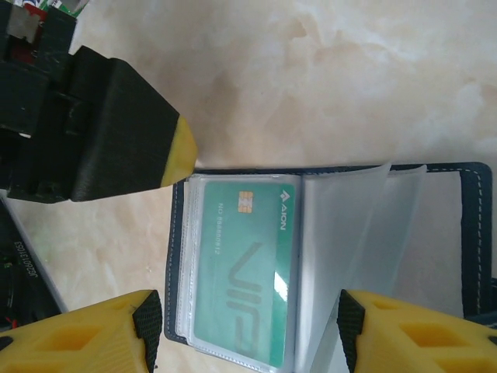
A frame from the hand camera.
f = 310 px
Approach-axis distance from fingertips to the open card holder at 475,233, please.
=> about 31 mm
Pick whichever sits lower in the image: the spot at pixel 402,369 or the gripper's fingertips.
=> the spot at pixel 402,369
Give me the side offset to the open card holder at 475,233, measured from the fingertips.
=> 89 mm to the right
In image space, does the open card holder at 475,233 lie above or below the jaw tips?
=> above
